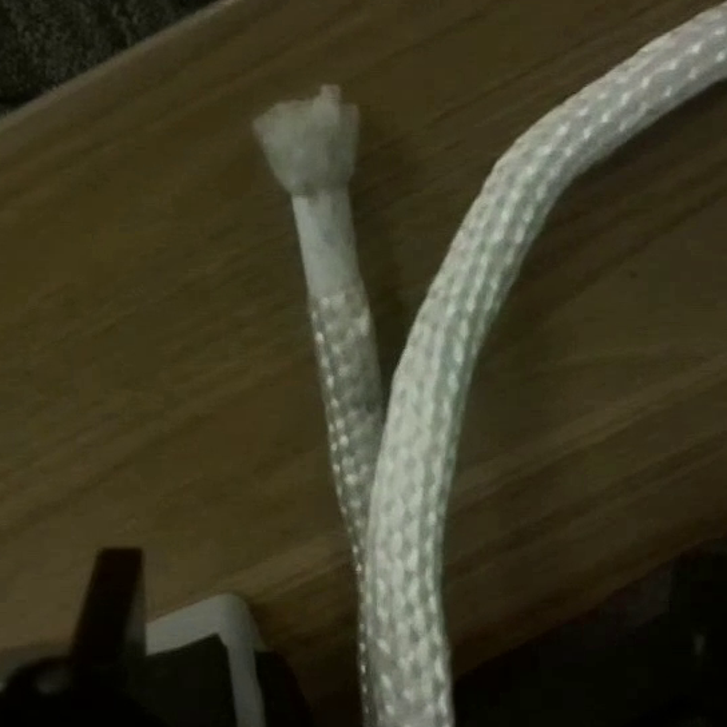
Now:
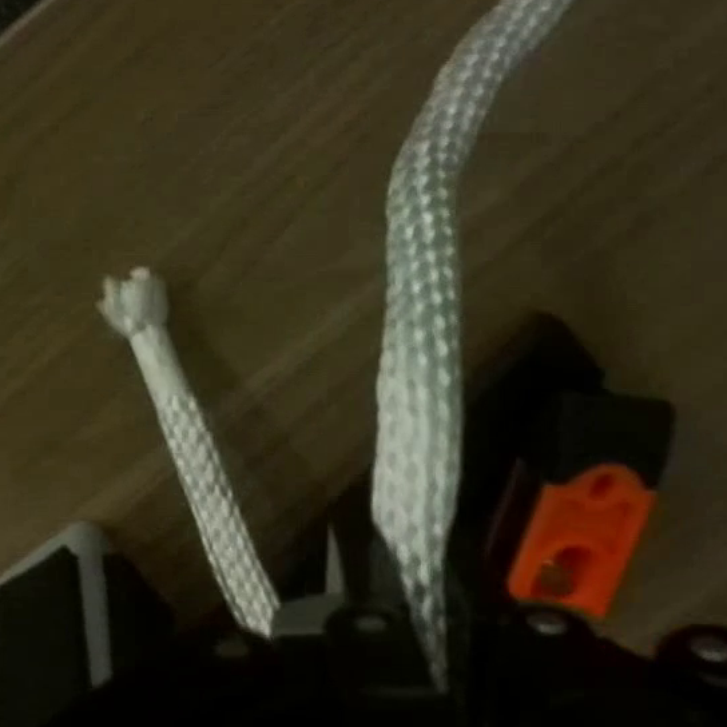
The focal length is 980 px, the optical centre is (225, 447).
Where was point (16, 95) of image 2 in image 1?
[299, 43]
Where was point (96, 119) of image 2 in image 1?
[391, 97]
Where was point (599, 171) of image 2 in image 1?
out of view
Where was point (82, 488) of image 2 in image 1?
[238, 551]
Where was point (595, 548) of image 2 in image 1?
out of view
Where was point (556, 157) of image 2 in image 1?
out of view
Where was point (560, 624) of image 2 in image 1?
on the gripper
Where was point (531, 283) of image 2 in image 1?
out of view
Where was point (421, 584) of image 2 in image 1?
on the gripper
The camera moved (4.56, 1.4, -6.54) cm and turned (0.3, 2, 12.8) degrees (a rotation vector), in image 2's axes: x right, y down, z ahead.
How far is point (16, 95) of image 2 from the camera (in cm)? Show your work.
Match in image 1: (299, 43)
Lens distortion: small
With the camera's turn undone = (299, 43) rotated by (-0.3, -2, -12.8) degrees = (174, 47)
Parallax in x = 174 − 16 = 158 px
Pixels from centre = 174 − 225 = -51 px
Depth = (focal length × move right − pixels from centre × move ahead) / parallax = (980 × 4.56 − (-51) × (-6.54)) / 158 = (4468.8 − 333.54) / 158 = 4135.26 / 158 = 26.2 cm
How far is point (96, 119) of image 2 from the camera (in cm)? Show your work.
Match in image 1: (391, 97)
Lens distortion: small
With the camera's turn undone = (391, 97) rotated by (-0.3, -2, -12.8) degrees = (276, 80)
Parallax in x = 276 − 96 = 180 px
Pixels from centre = 276 − 225 = 51 px
Depth = (focal length × move right − pixels from centre × move ahead) / parallax = (980 × 4.56 − 51 × (-6.54)) / 180 = (4468.8 − (-333.54)) / 180 = 4802.34 / 180 = 26.7 cm
